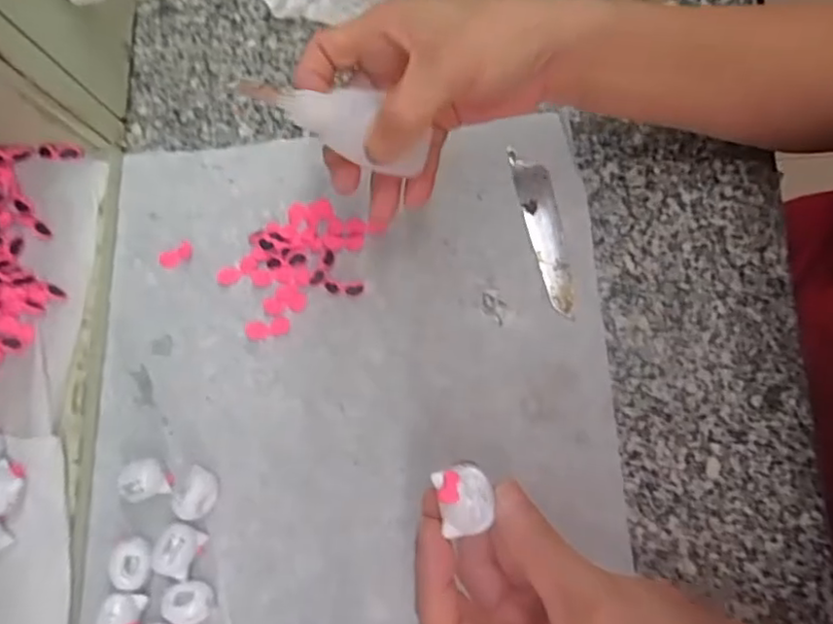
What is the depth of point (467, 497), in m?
0.24
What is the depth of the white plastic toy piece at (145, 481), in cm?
34.3
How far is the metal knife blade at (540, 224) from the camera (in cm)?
37.5
